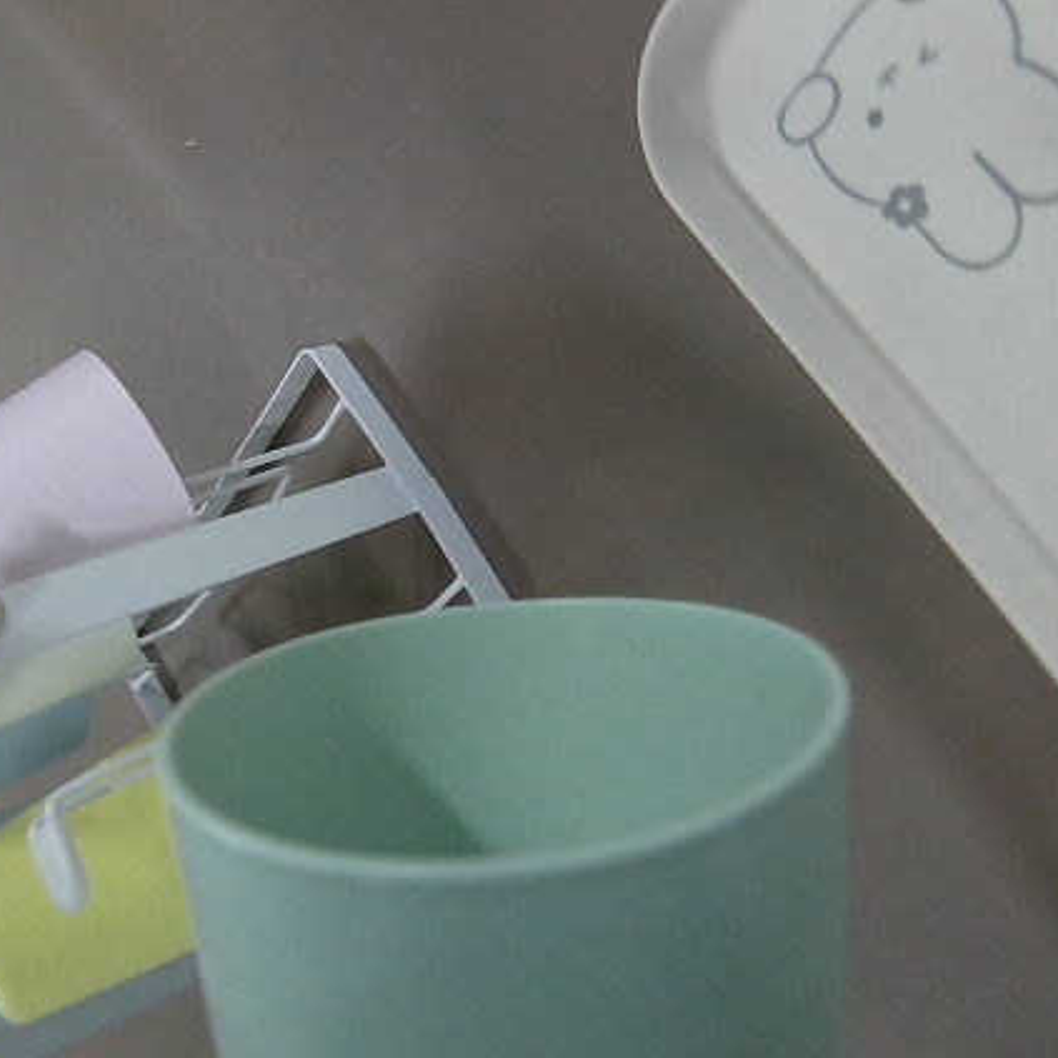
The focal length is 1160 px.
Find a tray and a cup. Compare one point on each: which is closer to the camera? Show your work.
Tray: at (941, 106), depth ≈ 27.0 cm
Cup: at (541, 826), depth ≈ 18.3 cm
Comparison: 18.3 < 27.0
Closer to the camera: cup
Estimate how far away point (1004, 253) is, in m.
0.27
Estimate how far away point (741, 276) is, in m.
0.31
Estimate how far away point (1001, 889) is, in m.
0.30
